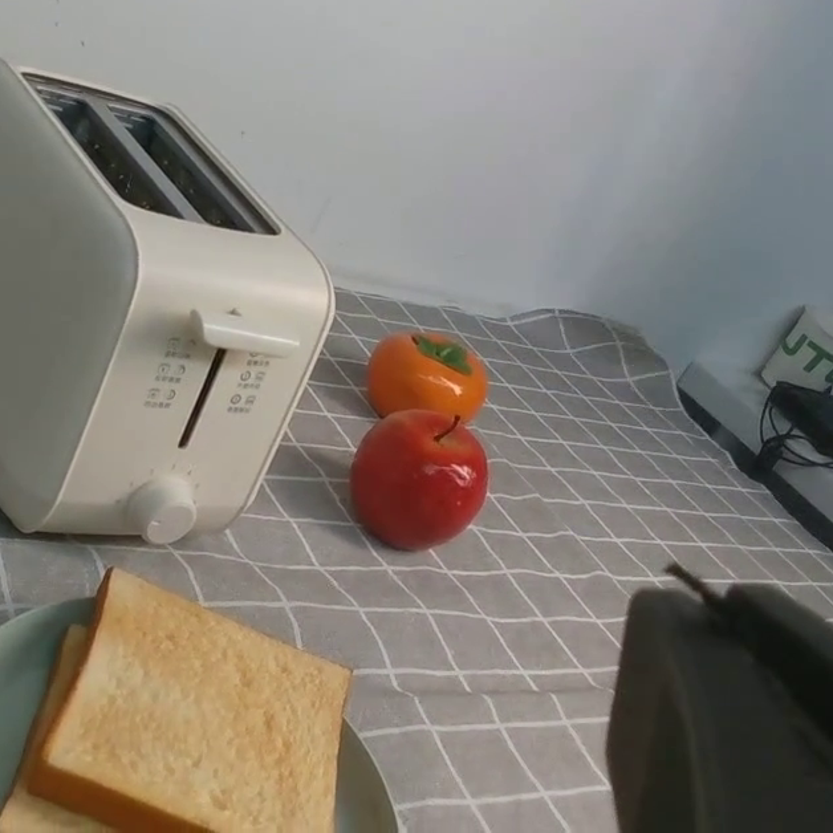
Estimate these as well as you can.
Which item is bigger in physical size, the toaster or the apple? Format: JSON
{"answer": "toaster"}
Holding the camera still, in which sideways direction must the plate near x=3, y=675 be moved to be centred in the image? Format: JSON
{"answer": "right"}
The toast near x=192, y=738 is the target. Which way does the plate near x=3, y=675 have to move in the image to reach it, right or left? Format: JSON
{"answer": "right"}
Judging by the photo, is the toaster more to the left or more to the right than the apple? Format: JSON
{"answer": "left"}
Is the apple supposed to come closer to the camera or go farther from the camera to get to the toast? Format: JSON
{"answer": "closer"}
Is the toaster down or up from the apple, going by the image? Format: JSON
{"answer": "up"}
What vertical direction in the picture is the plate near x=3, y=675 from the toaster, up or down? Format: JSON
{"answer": "down"}
